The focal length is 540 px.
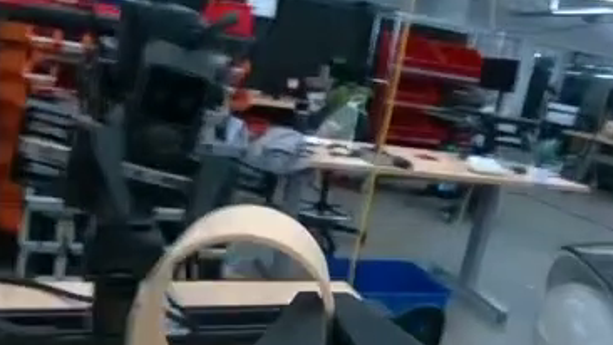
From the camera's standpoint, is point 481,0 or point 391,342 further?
point 481,0

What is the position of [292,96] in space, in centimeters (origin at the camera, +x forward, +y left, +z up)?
(376.3, 10.5, 51.1)

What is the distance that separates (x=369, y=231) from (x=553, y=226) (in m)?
2.322

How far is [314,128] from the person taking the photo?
3.578 meters

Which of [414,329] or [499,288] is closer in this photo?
[414,329]

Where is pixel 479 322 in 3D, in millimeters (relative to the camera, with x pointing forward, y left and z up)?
(2873, -913, -796)

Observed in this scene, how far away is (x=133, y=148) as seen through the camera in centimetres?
37.5

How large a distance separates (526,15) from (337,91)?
3044mm

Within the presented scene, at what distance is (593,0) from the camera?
582.4 centimetres

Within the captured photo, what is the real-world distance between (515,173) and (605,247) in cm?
281.6

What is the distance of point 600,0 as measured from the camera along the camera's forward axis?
5.831m

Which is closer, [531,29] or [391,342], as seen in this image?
[391,342]

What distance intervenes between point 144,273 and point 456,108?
4.417 meters

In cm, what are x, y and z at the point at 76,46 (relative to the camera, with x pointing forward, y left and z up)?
(208.6, 89.4, 48.8)

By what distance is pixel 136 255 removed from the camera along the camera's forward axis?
56.6 cm

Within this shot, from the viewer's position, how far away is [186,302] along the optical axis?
2.296ft

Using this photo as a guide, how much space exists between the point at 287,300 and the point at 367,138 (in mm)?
2792

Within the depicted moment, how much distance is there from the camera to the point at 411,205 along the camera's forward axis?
4803 millimetres

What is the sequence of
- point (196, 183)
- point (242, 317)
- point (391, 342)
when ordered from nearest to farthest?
point (391, 342), point (196, 183), point (242, 317)

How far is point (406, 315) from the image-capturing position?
0.730m

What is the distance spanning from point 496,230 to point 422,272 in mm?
2182

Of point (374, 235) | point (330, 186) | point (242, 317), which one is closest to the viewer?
point (242, 317)

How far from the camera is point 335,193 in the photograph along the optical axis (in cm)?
425.1
